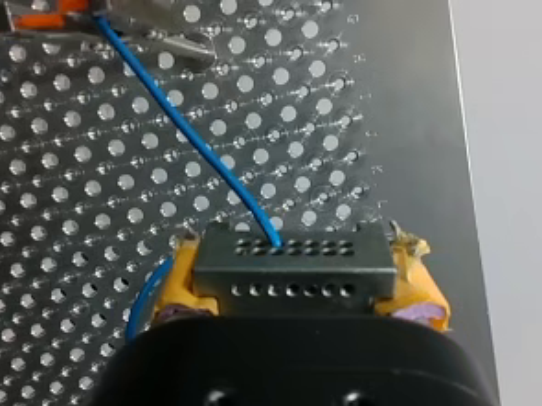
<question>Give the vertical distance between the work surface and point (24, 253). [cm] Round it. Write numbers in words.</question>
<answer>zero centimetres</answer>
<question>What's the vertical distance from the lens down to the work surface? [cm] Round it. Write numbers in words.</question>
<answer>thirty-two centimetres</answer>
